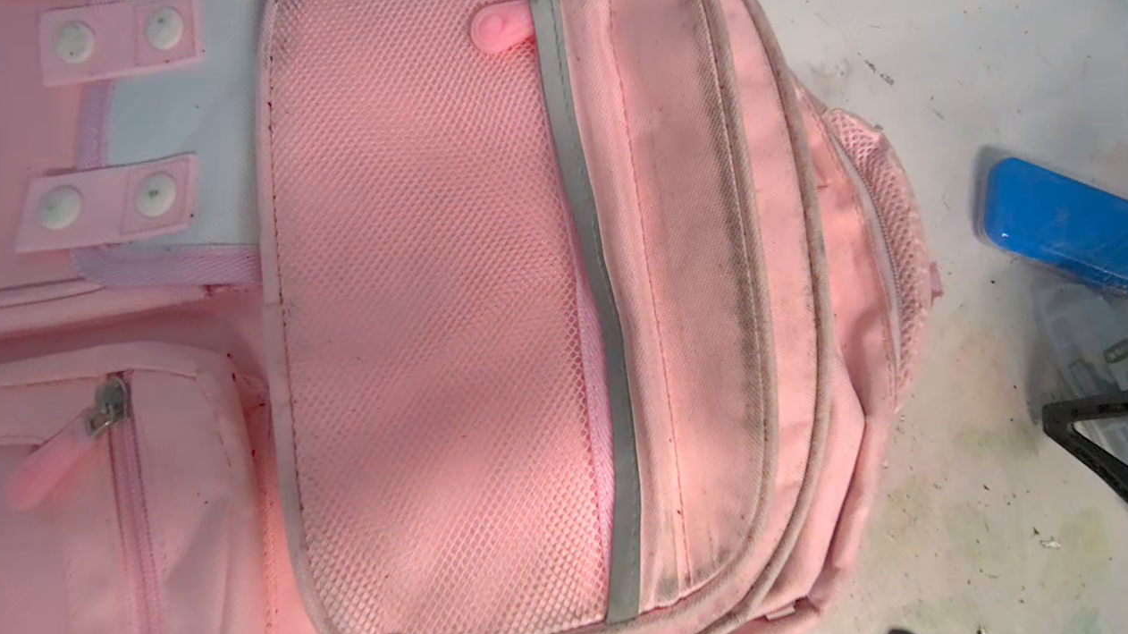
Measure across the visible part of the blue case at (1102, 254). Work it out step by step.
True size ≈ 5.4 cm
Edge pixels: (1091, 285), (1124, 199)
Size in the image = √((1124 − 1091)² + (285 − 199)²) = 92 px
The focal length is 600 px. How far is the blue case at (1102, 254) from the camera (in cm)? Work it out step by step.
Distance from the camera = focal length × true size ÷ size in the image = 600 × 5.4 ÷ 92 = 35.2 cm
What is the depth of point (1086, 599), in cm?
31.4
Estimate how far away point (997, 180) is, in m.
0.343
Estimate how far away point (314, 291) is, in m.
0.196
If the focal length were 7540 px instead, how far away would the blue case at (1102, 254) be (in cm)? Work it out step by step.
Distance from the camera = focal length × true size ÷ size in the image = 7540 × 5.4 ÷ 92 = 442.6 cm
